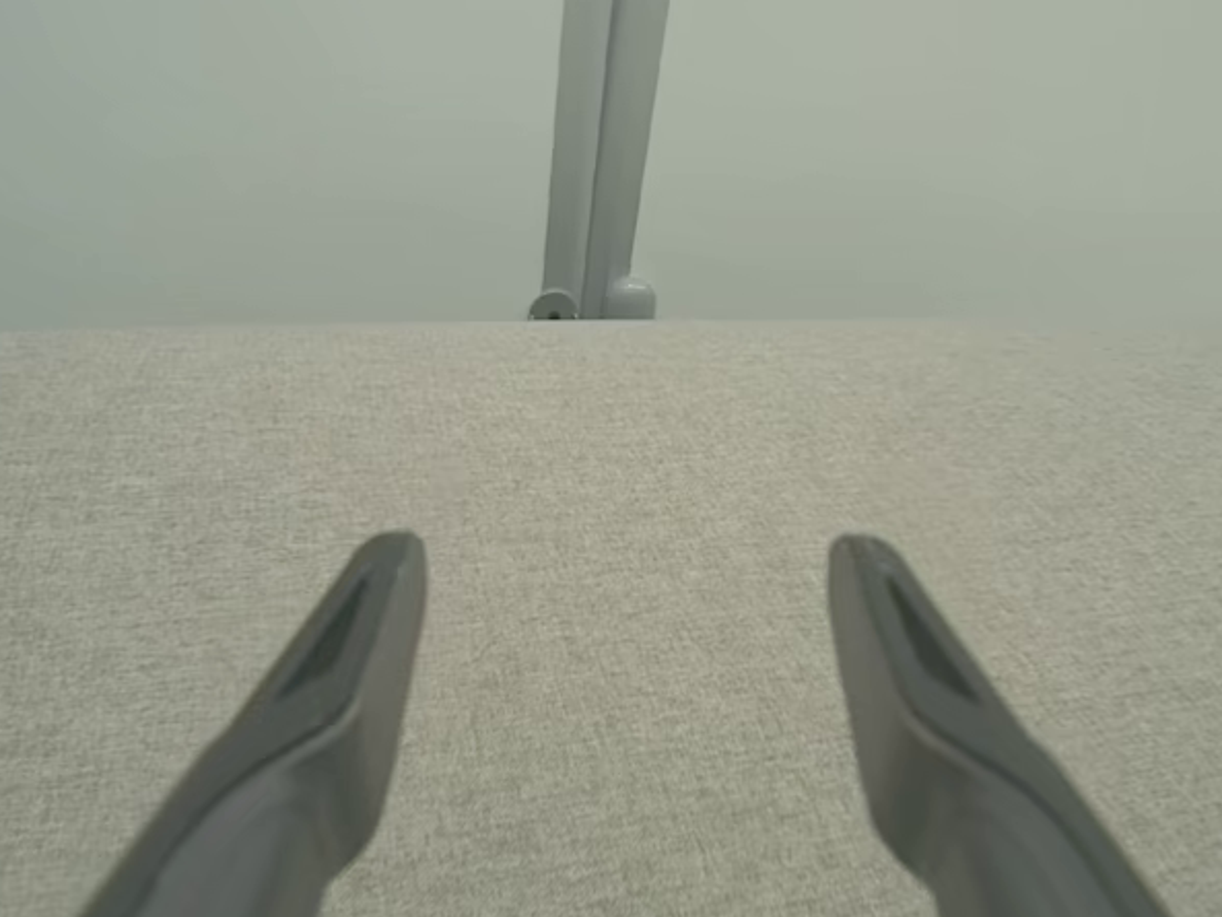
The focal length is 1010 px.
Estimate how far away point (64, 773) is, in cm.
20.3
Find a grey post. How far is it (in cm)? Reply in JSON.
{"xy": [606, 50], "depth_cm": 65.9}
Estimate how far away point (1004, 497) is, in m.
0.326
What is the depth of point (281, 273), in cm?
67.7
